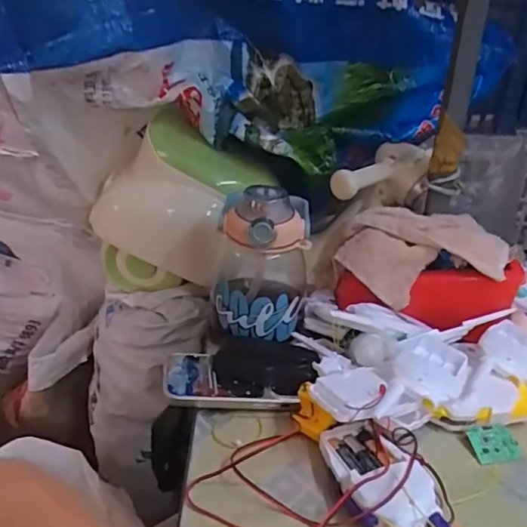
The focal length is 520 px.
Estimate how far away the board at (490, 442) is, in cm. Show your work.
Edge pixels: (470, 445), (518, 445)
Physical span ≈ 4.4 cm
Span in the image = 518 − 470 = 48 px
Depth = focal length × physical span / span in the image = 520 × 4.4 / 48 = 47.7 cm
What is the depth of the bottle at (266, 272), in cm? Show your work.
Edge pixels: (270, 185), (252, 338)
Physical span ≈ 17.5 cm
Span in the image = √((270 − 252)² + (338 − 185)²) = 154 px
Depth = focal length × physical span / span in the image = 520 × 17.5 / 154 = 59.1 cm
